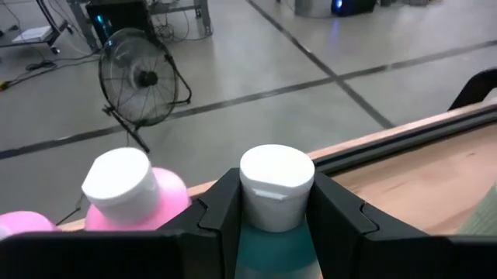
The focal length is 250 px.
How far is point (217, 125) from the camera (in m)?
1.690
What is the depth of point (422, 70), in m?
2.060
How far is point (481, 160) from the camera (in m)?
0.307
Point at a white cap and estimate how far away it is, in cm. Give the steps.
Pixel: (276, 167)
Edge pixels: (277, 145), (277, 231)
Size in pixels = 231 - 145 = 86 px
Physical size ≈ 3.3 cm
Depth = focal length × physical size / size in pixels = 250 × 3.3 / 86 = 9.6 cm
